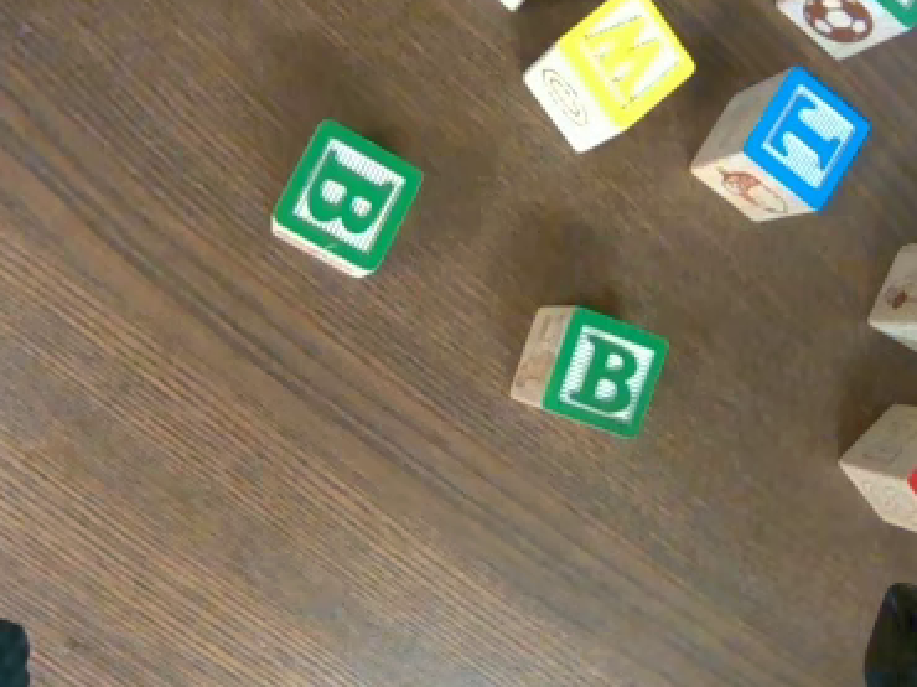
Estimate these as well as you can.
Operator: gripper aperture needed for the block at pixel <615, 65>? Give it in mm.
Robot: 28mm
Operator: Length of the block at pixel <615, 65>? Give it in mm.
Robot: 40mm
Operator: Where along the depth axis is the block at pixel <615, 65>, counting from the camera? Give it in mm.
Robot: 216mm
